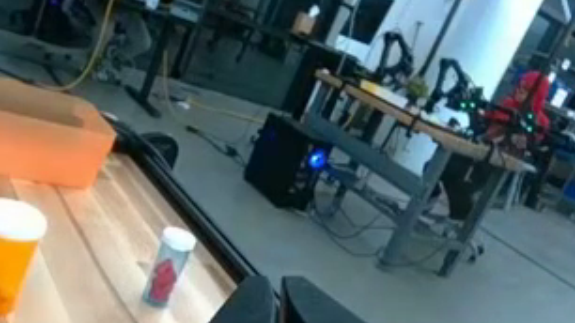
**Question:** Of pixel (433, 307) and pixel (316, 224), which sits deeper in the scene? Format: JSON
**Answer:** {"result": "pixel (316, 224)"}

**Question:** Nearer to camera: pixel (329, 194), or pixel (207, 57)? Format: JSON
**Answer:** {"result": "pixel (329, 194)"}

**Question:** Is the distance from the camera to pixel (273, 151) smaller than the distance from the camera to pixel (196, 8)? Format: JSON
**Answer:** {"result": true}

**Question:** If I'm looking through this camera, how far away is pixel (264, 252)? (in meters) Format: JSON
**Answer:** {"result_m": 2.98}

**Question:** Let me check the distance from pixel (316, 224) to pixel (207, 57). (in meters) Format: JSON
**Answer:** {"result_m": 1.94}

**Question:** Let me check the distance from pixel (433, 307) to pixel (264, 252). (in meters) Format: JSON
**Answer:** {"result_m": 0.94}

